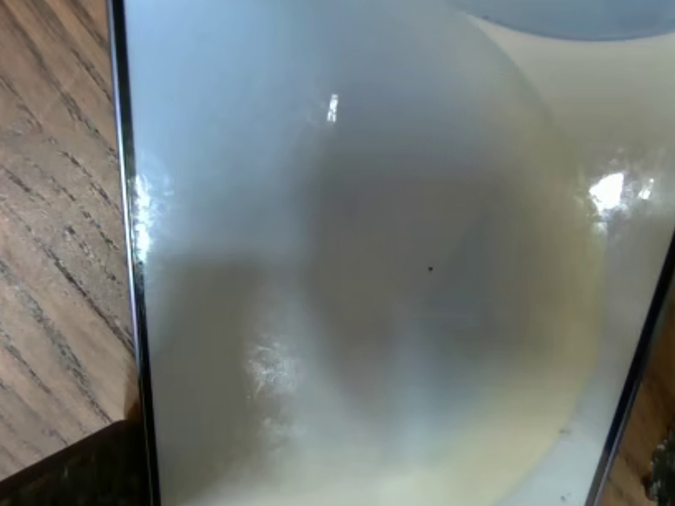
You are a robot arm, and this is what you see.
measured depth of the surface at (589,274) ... 0.078 m.
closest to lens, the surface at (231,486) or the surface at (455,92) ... The surface at (455,92).
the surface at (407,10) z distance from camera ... 0.068 m.
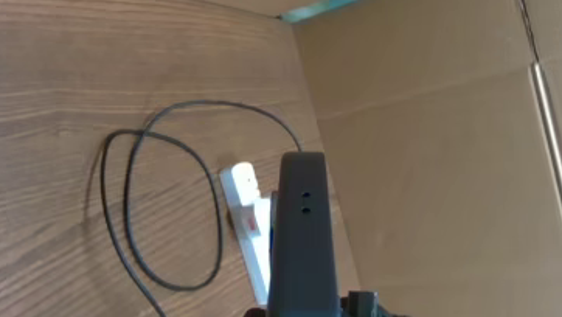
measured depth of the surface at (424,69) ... 0.986 m.
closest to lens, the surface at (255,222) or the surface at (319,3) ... The surface at (255,222).
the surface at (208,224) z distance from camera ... 0.682 m.
